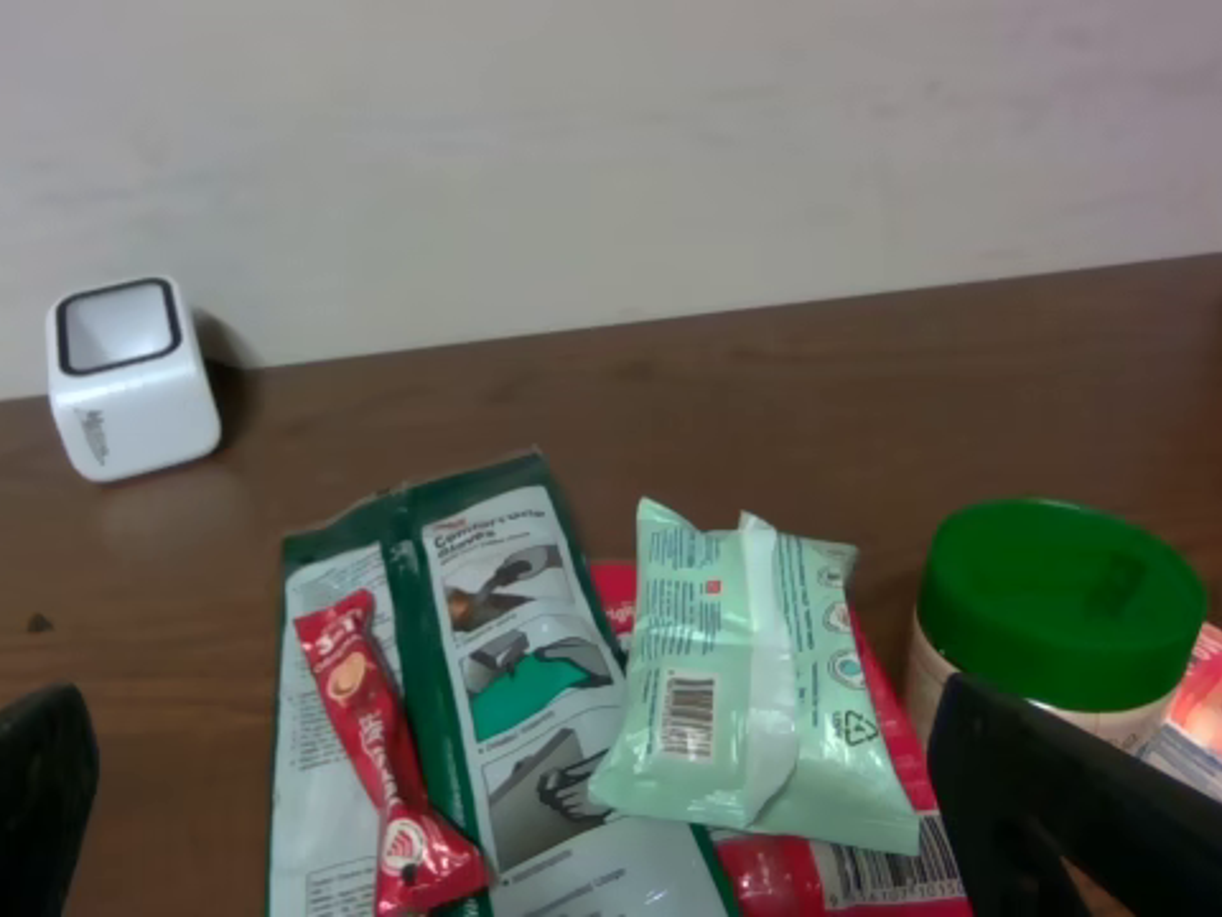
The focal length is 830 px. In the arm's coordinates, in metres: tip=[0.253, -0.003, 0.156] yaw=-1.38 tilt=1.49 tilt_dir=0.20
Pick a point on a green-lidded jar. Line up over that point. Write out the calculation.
Green-lidded jar: at (1060, 612)
Where the gripper would land: below the picture
Offset right in the picture ≈ 0.137 m
Offset up in the picture ≈ 0.106 m
Picture right, in the arm's axes = (cos(yaw), sin(yaw)) = (cos(-1.38), sin(-1.38)) = (0.190, -0.982)
Picture up, in the arm's axes = (-sin(yaw), cos(yaw)) = (0.982, 0.190)
Move = offset right × picture right + offset up × picture up = 0.137 × (0.190, -0.982) + 0.106 × (0.982, 0.190) = (0.130, -0.114) m
Target = tip + move = (0.253, -0.003) + (0.130, -0.114) = (0.383, -0.117) m
Length of the move = √(0.130² + (-0.114)²) = 0.173 m
Lined up already (within 0.02 m)? 0.173 ≥ 0.02, so no
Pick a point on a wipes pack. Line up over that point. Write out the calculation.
Wipes pack: at (739, 676)
Where the gripper would land: below the picture
Offset right in the picture ≈ 0.054 m
Offset up in the picture ≈ 0.114 m
Picture right, in the arm's axes = (cos(yaw), sin(yaw)) = (cos(-1.38), sin(-1.38)) = (0.190, -0.982)
Picture up, in the arm's axes = (-sin(yaw), cos(yaw)) = (0.982, 0.190)
Move = offset right × picture right + offset up × picture up = 0.054 × (0.190, -0.982) + 0.114 × (0.982, 0.190) = (0.122, -0.031) m
Target = tip + move = (0.253, -0.003) + (0.122, -0.031) = (0.375, -0.034) m
Length of the move = √(0.122² + (-0.031)²) = 0.126 m
Lined up already (within 0.02 m)? 0.126 ≥ 0.02, so no
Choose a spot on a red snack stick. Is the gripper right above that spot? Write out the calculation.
Red snack stick: at (372, 739)
Where the gripper would land: below the picture
Offset right in the picture ≈ -0.063 m
Offset up in the picture ≈ 0.127 m
Picture right, in the arm's axes = (cos(yaw), sin(yaw)) = (cos(-1.38), sin(-1.38)) = (0.190, -0.982)
Picture up, in the arm's axes = (-sin(yaw), cos(yaw)) = (0.982, 0.190)
Move = offset right × picture right + offset up × picture up = -0.063 × (0.190, -0.982) + 0.127 × (0.982, 0.190) = (0.113, 0.086) m
Target = tip + move = (0.253, -0.003) + (0.113, 0.086) = (0.366, 0.083) m
Length of the move = √(0.113² + 0.086²) = 0.142 m
Lined up (within 0.02 m)? 0.142 ≥ 0.02, so no
